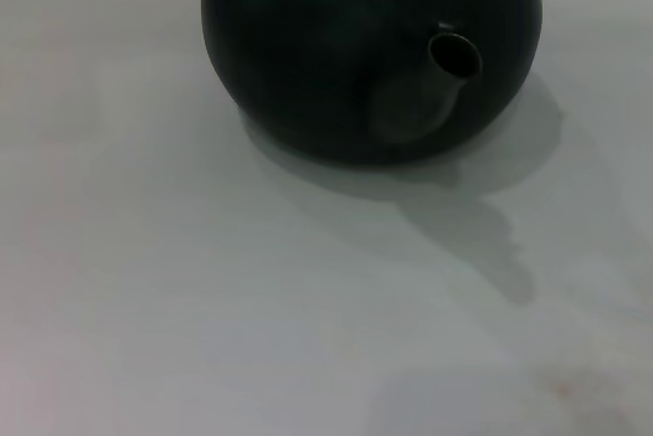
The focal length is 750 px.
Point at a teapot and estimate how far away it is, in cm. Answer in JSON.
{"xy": [370, 18], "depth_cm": 23.8}
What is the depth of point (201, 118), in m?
0.316
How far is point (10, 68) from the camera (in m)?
0.335
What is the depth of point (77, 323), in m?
0.236
